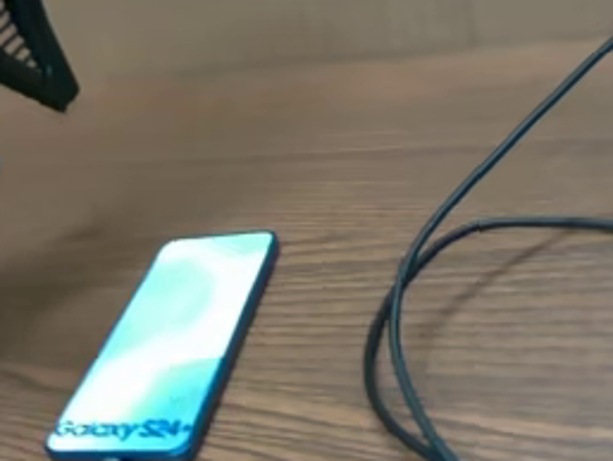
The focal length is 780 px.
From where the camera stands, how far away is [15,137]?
71.6 cm

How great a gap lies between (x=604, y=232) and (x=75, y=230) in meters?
0.343

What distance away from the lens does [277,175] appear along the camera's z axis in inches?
20.79

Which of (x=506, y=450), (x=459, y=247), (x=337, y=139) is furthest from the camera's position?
(x=337, y=139)

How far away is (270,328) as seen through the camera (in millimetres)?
398

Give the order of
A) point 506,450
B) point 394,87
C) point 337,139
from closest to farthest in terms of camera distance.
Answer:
point 506,450 → point 337,139 → point 394,87

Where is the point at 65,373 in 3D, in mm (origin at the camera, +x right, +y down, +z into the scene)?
(-125, 74, 410)

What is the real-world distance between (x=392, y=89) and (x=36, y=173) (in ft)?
0.974

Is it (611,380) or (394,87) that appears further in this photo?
(394,87)

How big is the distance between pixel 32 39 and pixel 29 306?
0.692 feet

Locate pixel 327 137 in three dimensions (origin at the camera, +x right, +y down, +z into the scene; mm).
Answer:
(16, -68, 557)

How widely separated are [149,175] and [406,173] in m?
0.202

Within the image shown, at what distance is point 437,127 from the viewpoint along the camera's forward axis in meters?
0.525

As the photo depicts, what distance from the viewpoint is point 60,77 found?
1.033 feet

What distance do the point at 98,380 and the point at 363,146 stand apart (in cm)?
23.9

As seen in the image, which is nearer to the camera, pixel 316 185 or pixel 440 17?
pixel 316 185

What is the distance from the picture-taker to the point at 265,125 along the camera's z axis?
598mm

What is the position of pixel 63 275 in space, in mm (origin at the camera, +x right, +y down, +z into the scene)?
(-153, 28, 492)

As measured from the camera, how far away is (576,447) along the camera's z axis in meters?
0.296

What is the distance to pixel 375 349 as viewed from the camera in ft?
1.196

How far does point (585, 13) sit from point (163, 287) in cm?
37.8

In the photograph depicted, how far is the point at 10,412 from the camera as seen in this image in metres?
0.397

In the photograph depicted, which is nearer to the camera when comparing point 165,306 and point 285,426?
point 285,426
